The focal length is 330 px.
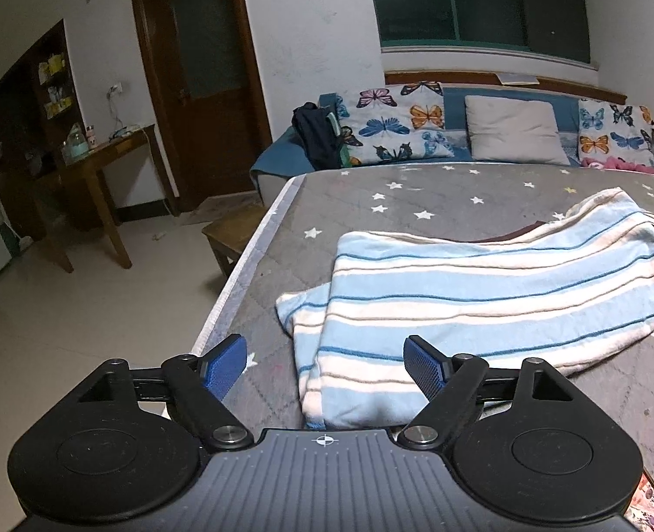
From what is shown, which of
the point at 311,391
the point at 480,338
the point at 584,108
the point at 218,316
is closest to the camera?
the point at 311,391

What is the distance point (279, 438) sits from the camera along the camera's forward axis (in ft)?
0.20

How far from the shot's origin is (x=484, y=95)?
63.05 inches

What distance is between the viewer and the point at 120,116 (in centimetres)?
200.1

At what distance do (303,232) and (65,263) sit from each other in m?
2.50

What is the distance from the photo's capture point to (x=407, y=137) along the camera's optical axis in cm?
159.3

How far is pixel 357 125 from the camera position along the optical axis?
1.63 meters

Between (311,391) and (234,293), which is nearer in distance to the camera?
(311,391)

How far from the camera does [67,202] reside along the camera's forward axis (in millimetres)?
2776

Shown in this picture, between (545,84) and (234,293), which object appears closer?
(234,293)

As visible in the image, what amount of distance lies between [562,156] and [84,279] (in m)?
3.17

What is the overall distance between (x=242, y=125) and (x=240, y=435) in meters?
2.52

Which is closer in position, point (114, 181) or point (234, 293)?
point (234, 293)

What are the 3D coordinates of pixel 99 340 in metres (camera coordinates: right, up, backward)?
(-1.150, -0.382, -1.320)

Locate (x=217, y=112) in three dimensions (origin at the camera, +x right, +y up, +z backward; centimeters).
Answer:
(-84.1, 117.7, -220.3)

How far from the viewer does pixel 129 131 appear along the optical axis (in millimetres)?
1809

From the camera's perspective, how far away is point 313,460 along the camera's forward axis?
0.179ft

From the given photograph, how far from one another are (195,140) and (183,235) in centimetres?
84.4

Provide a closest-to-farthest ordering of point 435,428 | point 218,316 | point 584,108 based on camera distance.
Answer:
point 435,428
point 218,316
point 584,108

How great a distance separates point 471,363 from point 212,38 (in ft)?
8.62

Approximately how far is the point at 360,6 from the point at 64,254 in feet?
9.01

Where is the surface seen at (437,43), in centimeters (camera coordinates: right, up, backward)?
(89.2, 178.5, -205.7)

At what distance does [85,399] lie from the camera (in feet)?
0.22
